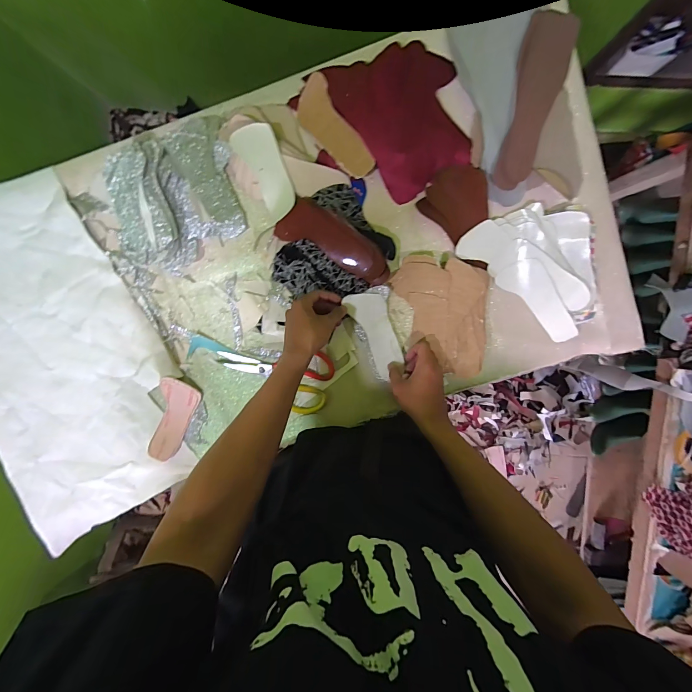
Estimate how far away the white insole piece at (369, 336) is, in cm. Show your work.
Edge pixels: (363, 293), (387, 383)
Actual size ~ 16.6 cm
Size in the image = sqrt((387 - 363)**2 + (383 - 293)**2) = 93 px
Focal length ~ 330 px
Distance from the camera = focal length * actual size / size in the image = 330 * 16.6 / 93 = 58.9 cm
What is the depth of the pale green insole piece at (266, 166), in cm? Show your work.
Edge pixels: (243, 126), (291, 209)
Actual size ~ 16.0 cm
Size in the image = sqrt((291 - 243)**2 + (209 - 126)**2) = 96 px
Distance from the camera = focal length * actual size / size in the image = 330 * 16.0 / 96 = 55.0 cm
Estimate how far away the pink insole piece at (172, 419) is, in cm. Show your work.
Edge pixels: (184, 381), (151, 457)
Actual size ~ 15.5 cm
Size in the image = sqrt((184 - 151)**2 + (457 - 381)**2) = 83 px
Distance from the camera = focal length * actual size / size in the image = 330 * 15.5 / 83 = 61.6 cm
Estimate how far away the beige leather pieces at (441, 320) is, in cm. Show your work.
Edge pixels: (452, 256), (452, 375)
Actual size ~ 20.7 cm
Size in the image = 375 - 256 = 119 px
Distance from the camera = focal length * actual size / size in the image = 330 * 20.7 / 119 = 57.4 cm
